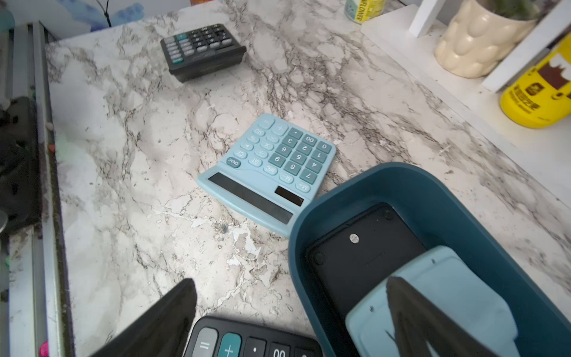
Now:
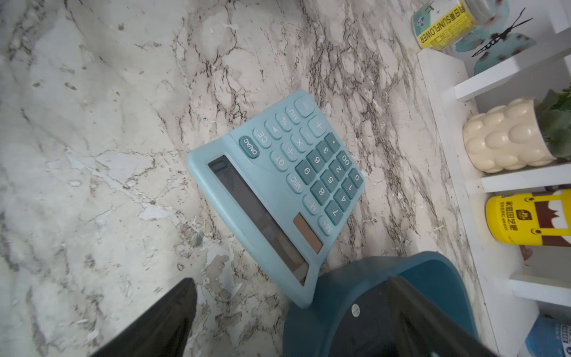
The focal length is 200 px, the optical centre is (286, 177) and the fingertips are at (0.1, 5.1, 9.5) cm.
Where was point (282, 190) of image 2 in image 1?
[262, 177]
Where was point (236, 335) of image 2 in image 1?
[266, 280]
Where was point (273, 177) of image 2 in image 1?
[253, 172]
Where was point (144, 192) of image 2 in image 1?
[190, 214]
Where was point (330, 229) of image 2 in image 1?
[306, 187]
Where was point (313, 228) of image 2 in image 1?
[292, 191]
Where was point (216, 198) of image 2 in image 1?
[224, 198]
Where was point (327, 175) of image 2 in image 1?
[295, 155]
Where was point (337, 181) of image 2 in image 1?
[305, 156]
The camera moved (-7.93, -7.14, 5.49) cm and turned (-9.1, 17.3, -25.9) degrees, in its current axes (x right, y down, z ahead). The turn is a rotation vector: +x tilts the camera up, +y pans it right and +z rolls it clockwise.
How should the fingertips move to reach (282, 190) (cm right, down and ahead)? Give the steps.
Match in image 1: (262, 177)
Lens distortion: small
With the camera's turn undone = (262, 177) rotated by (9.1, -17.3, 25.9) degrees = (208, 118)
Disparity in x = 208 - 282 = -74 px
Pixels from centre = 208 - 286 = -78 px
Depth = (focal length × move right - pixels from centre × move ahead) / disparity = (200 × (-7.93) - (-78) × 5.49) / (-74) = (-1586 - (-428.22)) / (-74) = -1157.78 / (-74) = 15.6 cm
Right of the camera = (x - centre x) × depth / focal length = (282 - 286) × 15.6 / 200 = -0.3 cm
Down from the camera = (y - centre y) × depth / focal length = (190 - 177) × 15.6 / 200 = 1.0 cm
Offset = (right, down, depth) - fingertips = (-0.3, 1.0, 15.6) - (0.1, 5.1, 9.5) = (-0.4, -4.1, 6.1) cm
Between the fingers? no
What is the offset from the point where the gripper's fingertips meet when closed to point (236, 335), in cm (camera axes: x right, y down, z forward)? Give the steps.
Match in image 1: (266, 280)
Lens distortion: small
With the camera's turn undone = (266, 280) rotated by (9.1, -17.3, 25.9) degrees = (167, 219)
Disparity in y = 219 - 335 = -116 px
Pixels from centre = 219 - 177 = 42 px
Depth = (focal length × move down - pixels from centre × move ahead) / disparity = (200 × (-7.14) - 42 × 5.49) / (-116) = (-1428 - 230.58) / (-116) = -1658.58 / (-116) = 14.3 cm
Right of the camera ≈ -3.6 cm
Down from the camera ≈ 10.6 cm
Offset = (right, down, depth) - fingertips = (-3.6, 10.6, 14.3) - (0.1, 5.1, 9.5) = (-3.7, 5.5, 4.8) cm
Between the fingers? no
